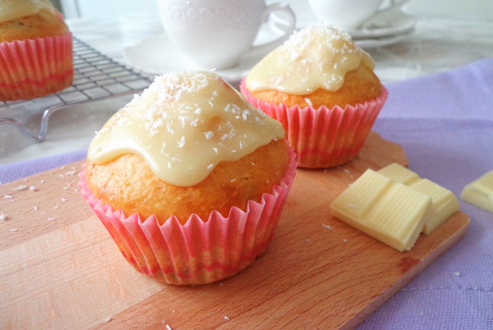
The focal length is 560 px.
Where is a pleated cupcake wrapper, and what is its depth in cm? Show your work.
Position in the image: (196, 236)
Edges: (117, 244), (276, 226)
Span in pixels = √((276 − 117)² + (244 − 226)²) = 160 px
Physical span ≈ 5.3 cm
Distance from the camera = focal length × physical span / span in pixels = 560 × 5.3 / 160 = 18.6 cm
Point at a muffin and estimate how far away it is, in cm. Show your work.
Position in the image: (190, 179)
Edges: (181, 283), (198, 72)
Span in pixels = √((198 − 181)² + (283 − 72)²) = 212 px
Physical span ≈ 6.9 cm
Distance from the camera = focal length × physical span / span in pixels = 560 × 6.9 / 212 = 18.2 cm
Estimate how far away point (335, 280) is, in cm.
19.4
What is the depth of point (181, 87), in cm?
18.7
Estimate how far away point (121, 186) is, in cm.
18.2
